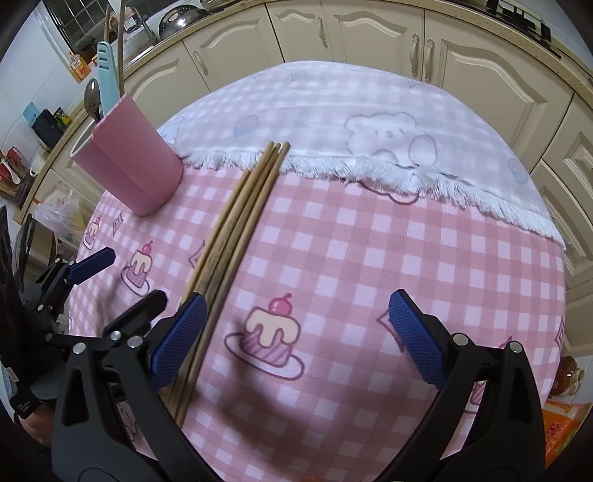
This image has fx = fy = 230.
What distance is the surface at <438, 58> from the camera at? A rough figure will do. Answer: about 389 mm
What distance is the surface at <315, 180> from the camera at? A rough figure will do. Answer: about 172 mm
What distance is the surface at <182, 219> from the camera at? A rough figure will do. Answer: about 190 mm
